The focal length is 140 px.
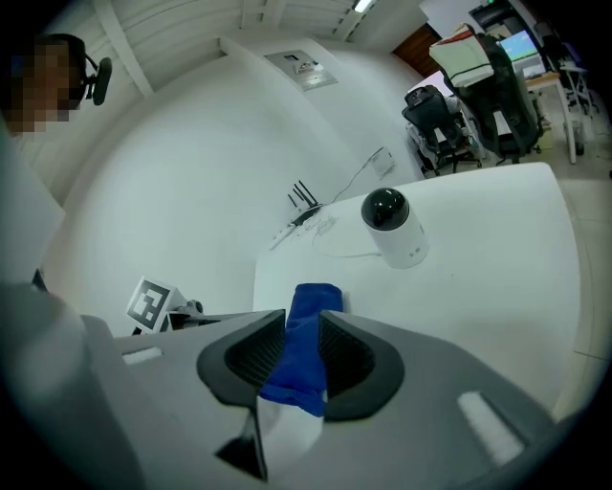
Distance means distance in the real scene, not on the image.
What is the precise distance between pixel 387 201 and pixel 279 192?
1007 mm

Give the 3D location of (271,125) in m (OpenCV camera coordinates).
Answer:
(-0.269, -0.960, 1.011)

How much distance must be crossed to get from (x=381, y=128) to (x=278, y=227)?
1.394 m

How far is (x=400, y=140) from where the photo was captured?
121.9 cm

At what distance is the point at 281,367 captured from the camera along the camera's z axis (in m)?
0.132

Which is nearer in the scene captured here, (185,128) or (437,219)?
(437,219)

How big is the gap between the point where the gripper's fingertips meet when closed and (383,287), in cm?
15.1

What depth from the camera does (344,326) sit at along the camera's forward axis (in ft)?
0.258

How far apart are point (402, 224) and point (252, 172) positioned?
1.100m

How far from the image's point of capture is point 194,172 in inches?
34.36

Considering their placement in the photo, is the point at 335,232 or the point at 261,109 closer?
the point at 335,232

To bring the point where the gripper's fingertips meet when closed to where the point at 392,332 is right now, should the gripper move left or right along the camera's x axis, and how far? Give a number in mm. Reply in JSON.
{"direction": "right", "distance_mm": 56}

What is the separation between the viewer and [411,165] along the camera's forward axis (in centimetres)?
129.1

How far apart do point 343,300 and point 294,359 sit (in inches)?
4.91

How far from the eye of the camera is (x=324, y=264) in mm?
364

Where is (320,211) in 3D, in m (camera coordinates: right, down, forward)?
(0.107, -0.184, 0.876)

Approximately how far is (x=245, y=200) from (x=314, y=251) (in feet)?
2.561

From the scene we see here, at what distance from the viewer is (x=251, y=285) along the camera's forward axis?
3.481 feet

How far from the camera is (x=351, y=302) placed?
21.2 centimetres

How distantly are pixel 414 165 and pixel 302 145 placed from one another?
4.268 ft

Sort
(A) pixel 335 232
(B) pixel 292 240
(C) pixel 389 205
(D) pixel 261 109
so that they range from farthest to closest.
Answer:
(D) pixel 261 109 > (B) pixel 292 240 > (A) pixel 335 232 > (C) pixel 389 205

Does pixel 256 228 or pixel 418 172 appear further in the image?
pixel 418 172

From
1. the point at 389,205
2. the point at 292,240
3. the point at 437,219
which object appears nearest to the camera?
the point at 389,205

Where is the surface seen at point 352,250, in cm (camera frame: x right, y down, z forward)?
(11.3, 2.1, 32.5)

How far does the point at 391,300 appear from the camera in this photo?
165 mm

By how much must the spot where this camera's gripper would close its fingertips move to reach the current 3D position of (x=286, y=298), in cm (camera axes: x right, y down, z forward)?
(-3.7, 9.4, 25.1)

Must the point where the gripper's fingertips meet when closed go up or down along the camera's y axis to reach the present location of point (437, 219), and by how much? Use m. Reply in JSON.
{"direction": "up", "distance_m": 0.090}
